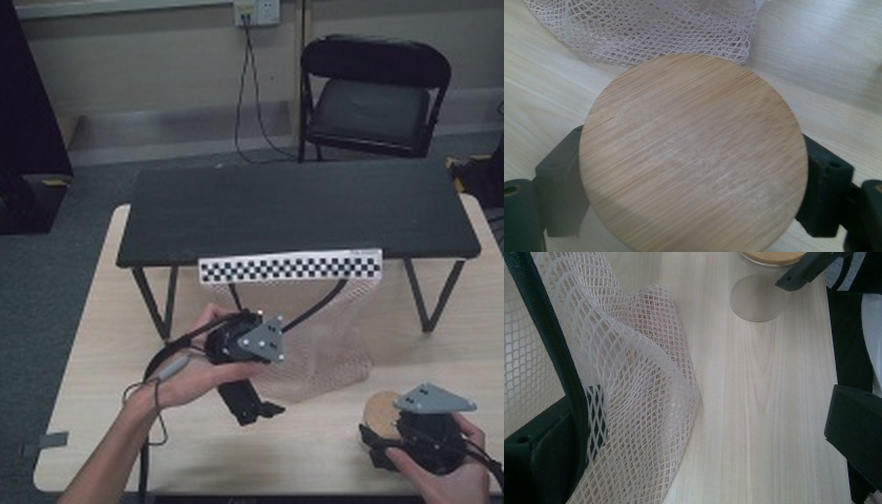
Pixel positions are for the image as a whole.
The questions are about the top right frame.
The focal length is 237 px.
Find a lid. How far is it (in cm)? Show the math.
Location: (692, 154)
Opposite edges: (579, 153), (806, 153)
Span in the image = 806 − 579 = 227 px
Physical span ≈ 6.0 cm
Depth = focal length × physical span / span in the image = 237 × 6.0 / 227 = 6.3 cm
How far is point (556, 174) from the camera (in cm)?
6.5
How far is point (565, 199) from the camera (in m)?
0.066
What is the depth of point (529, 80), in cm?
18.8
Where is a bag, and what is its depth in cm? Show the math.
Location: (648, 24)
Opposite edges: (547, 28), (753, 28)
Span in the image = 753 − 547 = 206 px
Physical span ≈ 18.1 cm
Depth = focal length × physical span / span in the image = 237 × 18.1 / 206 = 20.8 cm
